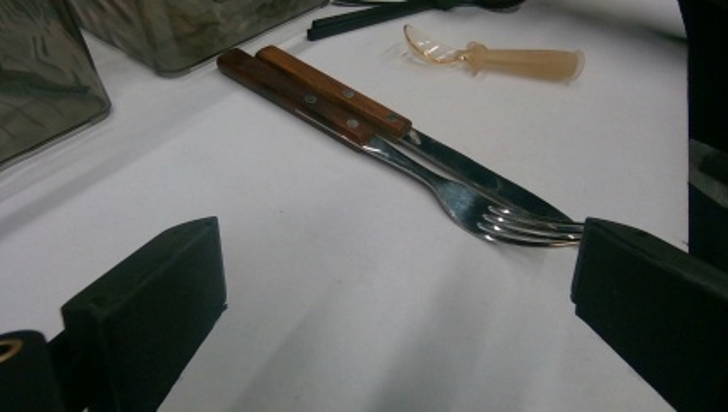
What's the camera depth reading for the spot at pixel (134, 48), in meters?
around 0.200 metres
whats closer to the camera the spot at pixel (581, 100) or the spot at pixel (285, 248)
the spot at pixel (285, 248)
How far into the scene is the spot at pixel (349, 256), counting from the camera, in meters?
around 0.150 metres
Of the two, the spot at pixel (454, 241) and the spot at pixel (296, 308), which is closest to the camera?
the spot at pixel (296, 308)
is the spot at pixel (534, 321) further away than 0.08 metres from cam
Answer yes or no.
yes
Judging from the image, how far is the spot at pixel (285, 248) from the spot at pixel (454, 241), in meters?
around 0.071 metres
